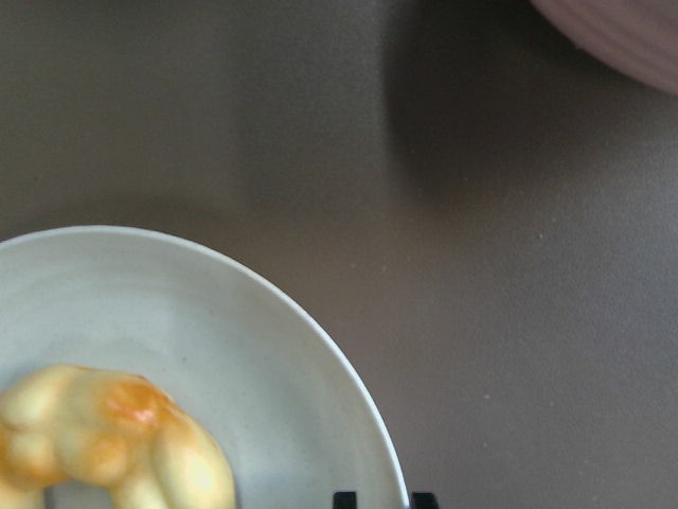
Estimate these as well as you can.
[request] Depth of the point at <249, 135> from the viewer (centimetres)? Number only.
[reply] 17.5
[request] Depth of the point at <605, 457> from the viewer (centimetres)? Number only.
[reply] 16.0
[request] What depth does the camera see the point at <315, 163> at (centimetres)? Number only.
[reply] 17.2
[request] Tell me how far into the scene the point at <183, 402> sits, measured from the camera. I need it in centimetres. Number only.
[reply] 17.0
